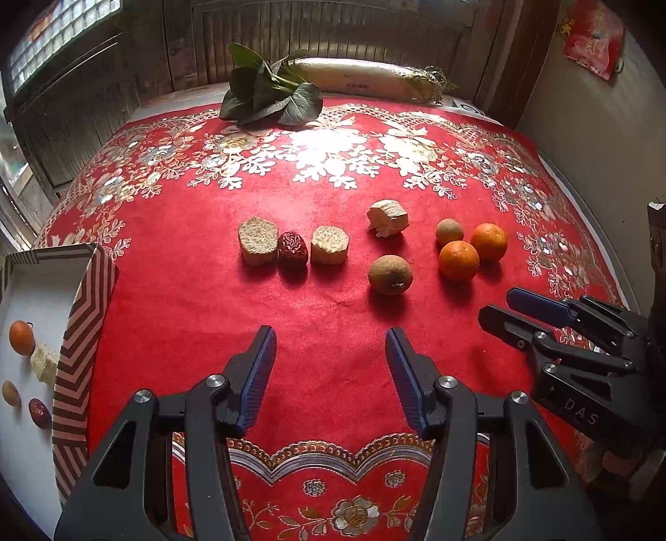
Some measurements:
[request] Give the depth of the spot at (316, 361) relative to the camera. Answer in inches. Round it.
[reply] 6 in
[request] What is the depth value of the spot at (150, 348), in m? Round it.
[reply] 0.13 m
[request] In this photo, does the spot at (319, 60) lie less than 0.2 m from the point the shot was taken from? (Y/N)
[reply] N
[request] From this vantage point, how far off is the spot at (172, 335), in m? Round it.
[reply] 0.14 m
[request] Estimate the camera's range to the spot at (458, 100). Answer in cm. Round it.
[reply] 43 cm
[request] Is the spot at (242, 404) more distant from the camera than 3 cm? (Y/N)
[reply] Y
